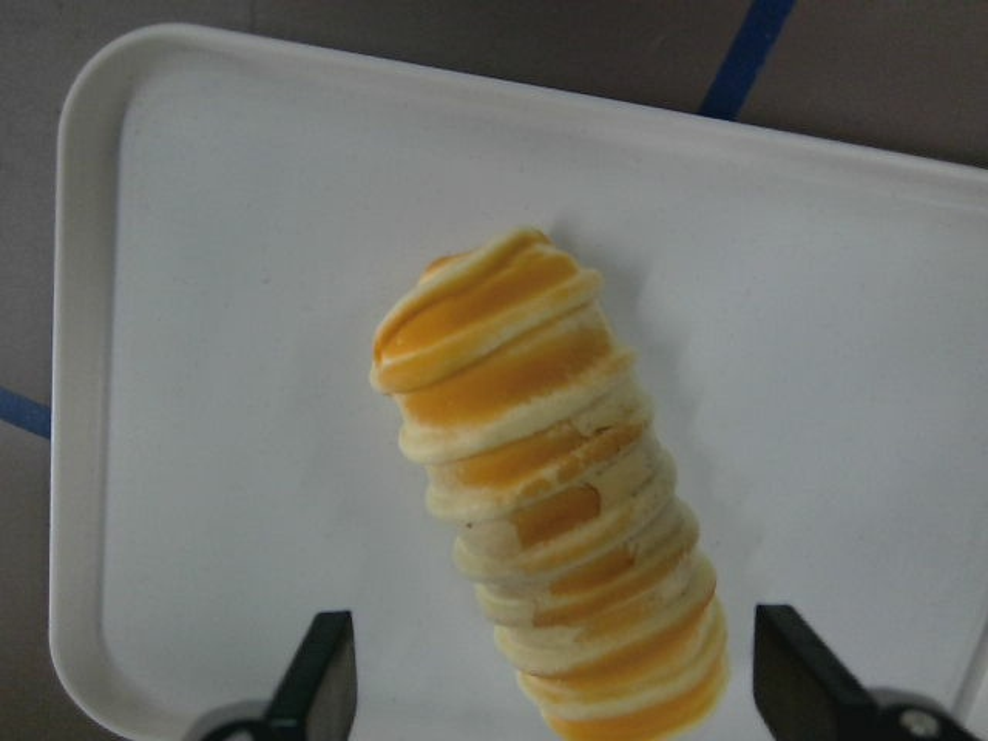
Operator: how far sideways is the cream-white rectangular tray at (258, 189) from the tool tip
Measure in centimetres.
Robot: left: 7.8 cm
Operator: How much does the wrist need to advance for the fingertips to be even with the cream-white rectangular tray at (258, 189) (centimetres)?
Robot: 5.0 cm
